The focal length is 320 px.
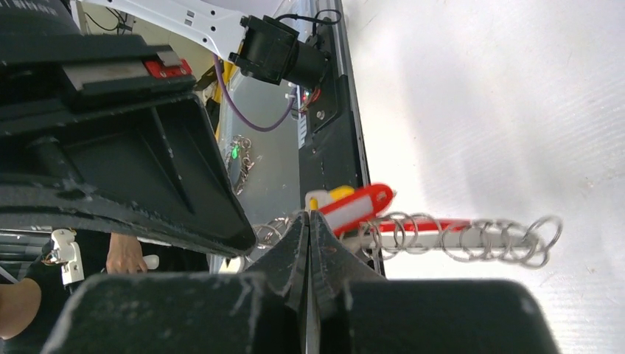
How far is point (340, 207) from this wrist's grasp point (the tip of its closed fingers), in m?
0.02

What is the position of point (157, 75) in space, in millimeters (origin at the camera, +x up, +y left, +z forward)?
(43, 64, 130)

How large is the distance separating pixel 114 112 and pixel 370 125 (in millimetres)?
323

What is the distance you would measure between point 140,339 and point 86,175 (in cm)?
11.5

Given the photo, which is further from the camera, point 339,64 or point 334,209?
point 339,64

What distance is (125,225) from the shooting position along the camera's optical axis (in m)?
0.14

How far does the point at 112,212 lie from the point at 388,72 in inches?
13.83

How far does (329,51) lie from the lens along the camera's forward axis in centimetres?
50.8

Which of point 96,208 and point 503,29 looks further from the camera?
point 503,29

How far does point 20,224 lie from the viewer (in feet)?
0.40

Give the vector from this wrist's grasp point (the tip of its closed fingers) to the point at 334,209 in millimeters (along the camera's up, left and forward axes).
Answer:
(3, -12, 11)

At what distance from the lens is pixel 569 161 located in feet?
0.72

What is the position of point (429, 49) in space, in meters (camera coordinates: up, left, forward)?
(0.142, -0.127, 0.345)

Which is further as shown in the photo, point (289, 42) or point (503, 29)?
point (289, 42)

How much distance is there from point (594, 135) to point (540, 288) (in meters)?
0.11

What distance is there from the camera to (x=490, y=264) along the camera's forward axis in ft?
0.82

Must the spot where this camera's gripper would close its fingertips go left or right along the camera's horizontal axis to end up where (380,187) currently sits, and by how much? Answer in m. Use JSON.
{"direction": "right", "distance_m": 0.036}

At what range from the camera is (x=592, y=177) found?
0.21 meters

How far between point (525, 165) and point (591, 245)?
6.9 cm

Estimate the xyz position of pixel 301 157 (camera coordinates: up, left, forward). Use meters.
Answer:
(0.037, 0.020, 0.531)

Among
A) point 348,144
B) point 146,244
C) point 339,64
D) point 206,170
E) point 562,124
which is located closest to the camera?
point 206,170

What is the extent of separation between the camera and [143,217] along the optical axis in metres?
0.13

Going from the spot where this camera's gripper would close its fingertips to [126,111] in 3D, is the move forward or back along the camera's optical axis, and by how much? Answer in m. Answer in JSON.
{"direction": "back", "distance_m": 0.026}

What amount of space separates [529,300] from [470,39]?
335mm

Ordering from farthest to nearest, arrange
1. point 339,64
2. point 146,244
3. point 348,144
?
point 146,244 → point 339,64 → point 348,144

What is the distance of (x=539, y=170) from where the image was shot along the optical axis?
0.769ft

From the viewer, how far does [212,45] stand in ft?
1.42
